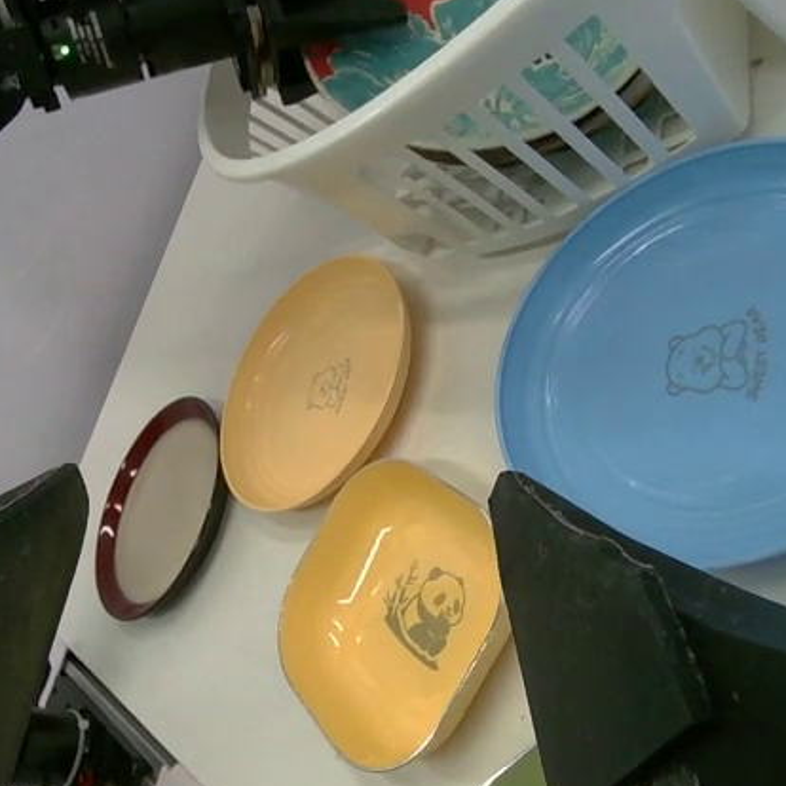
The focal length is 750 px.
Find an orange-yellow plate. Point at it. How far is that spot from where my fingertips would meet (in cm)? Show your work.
Where the fingertips would meet: at (287, 481), depth ≈ 14.9 cm
Orange-yellow plate: at (392, 633), depth ≈ 41.7 cm
Forward = object depth − fingertip depth = 41.7 − 14.9 = 26.8 cm
Right of the fingertips ≈ 4.7 cm
Down from the fingertips ≈ 11.5 cm
Total distance = √(forward² + right² + down²) = √(26.8² + 4.7² + 11.5²) = 29.5 cm
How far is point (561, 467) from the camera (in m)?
0.36
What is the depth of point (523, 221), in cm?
41.8
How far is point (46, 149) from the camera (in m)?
0.90
